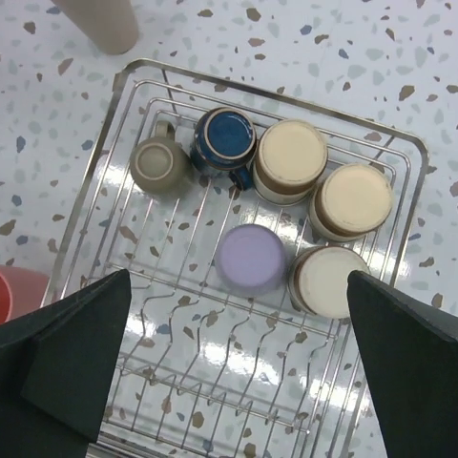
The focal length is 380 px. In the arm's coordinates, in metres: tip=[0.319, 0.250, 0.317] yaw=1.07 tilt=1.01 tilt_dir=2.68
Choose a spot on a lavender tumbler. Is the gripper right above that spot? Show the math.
Lavender tumbler: at (249, 258)
Where the gripper would land: (250, 283)
Offset right in the picture ≈ -0.001 m
Offset up in the picture ≈ 0.020 m
Picture right, in the arm's axes = (cos(yaw), sin(yaw)) = (cos(1.07), sin(1.07)) = (0.480, 0.877)
Picture up, in the arm's axes = (-sin(yaw), cos(yaw)) = (-0.877, 0.480)
Move = offset right × picture right + offset up × picture up = -0.001 × (0.480, 0.877) + 0.020 × (-0.877, 0.480) = (-0.018, 0.009) m
Target = tip + move = (0.319, 0.250) + (-0.018, 0.009) = (0.301, 0.259) m
Distance to move = √((-0.018)² + 0.009²) = 0.02012 m
Lined up (within 0.02 m)? 0.02012 ≥ 0.02, so no
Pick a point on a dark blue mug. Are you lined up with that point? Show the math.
Dark blue mug: at (224, 147)
Where the gripper would land: (250, 283)
Offset right in the picture ≈ -0.026 m
Offset up in the picture ≈ 0.128 m
Picture right, in the arm's axes = (cos(yaw), sin(yaw)) = (cos(1.07), sin(1.07)) = (0.480, 0.877)
Picture up, in the arm's axes = (-sin(yaw), cos(yaw)) = (-0.877, 0.480)
Move = offset right × picture right + offset up × picture up = -0.026 × (0.480, 0.877) + 0.128 × (-0.877, 0.480) = (-0.125, 0.039) m
Target = tip + move = (0.319, 0.250) + (-0.125, 0.039) = (0.194, 0.289) m
Distance to move = √((-0.125)² + 0.039²) = 0.131 m
Lined up (within 0.02 m)? 0.131 ≥ 0.02, so no
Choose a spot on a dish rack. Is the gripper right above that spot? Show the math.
Dish rack: at (224, 374)
Where the gripper would land: (250, 283)
Offset right in the picture ≈ -0.034 m
Offset up in the picture ≈ -0.108 m
Picture right, in the arm's axes = (cos(yaw), sin(yaw)) = (cos(1.07), sin(1.07)) = (0.480, 0.877)
Picture up, in the arm's axes = (-sin(yaw), cos(yaw)) = (-0.877, 0.480)
Move = offset right × picture right + offset up × picture up = -0.034 × (0.480, 0.877) + (-0.108) × (-0.877, 0.480) = (0.078, -0.082) m
Target = tip + move = (0.319, 0.250) + (0.078, -0.082) = (0.397, 0.168) m
Distance to move = √(0.078² + (-0.082)²) = 0.113 m
Lined up (within 0.02 m)? 0.113 ≥ 0.02, so no
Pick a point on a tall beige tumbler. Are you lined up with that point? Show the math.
Tall beige tumbler: at (107, 21)
Where the gripper would land: (250, 283)
Offset right in the picture ≈ -0.160 m
Offset up in the picture ≈ 0.286 m
Picture right, in the arm's axes = (cos(yaw), sin(yaw)) = (cos(1.07), sin(1.07)) = (0.480, 0.877)
Picture up, in the arm's axes = (-sin(yaw), cos(yaw)) = (-0.877, 0.480)
Move = offset right × picture right + offset up × picture up = -0.160 × (0.480, 0.877) + 0.286 × (-0.877, 0.480) = (-0.328, -0.003) m
Target = tip + move = (0.319, 0.250) + (-0.328, -0.003) = (-0.009, 0.247) m
Distance to move = √((-0.328)² + (-0.003)²) = 0.328 m
Lined up (within 0.02 m)? 0.328 ≥ 0.02, so no
